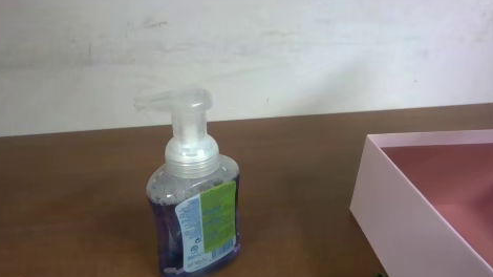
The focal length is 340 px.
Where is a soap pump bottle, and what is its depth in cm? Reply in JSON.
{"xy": [194, 183], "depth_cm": 25.6}
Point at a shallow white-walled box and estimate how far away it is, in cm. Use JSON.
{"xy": [446, 197], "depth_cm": 37.1}
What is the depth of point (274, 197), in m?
0.411
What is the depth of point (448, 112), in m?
0.601
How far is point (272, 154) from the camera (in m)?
0.503
